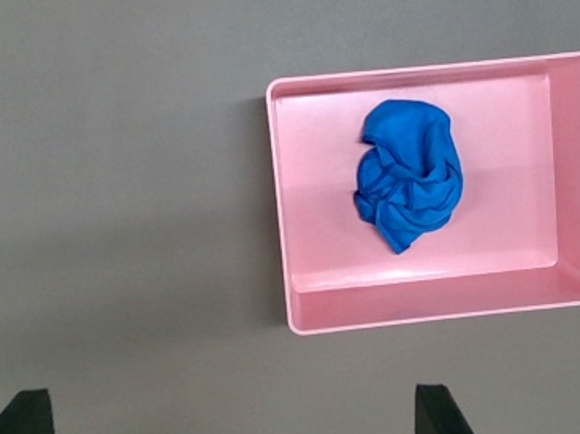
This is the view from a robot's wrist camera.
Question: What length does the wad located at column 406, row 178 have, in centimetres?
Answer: 15.8

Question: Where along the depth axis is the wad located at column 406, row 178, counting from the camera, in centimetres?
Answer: 62.6

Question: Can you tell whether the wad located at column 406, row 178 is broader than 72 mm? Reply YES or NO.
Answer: YES

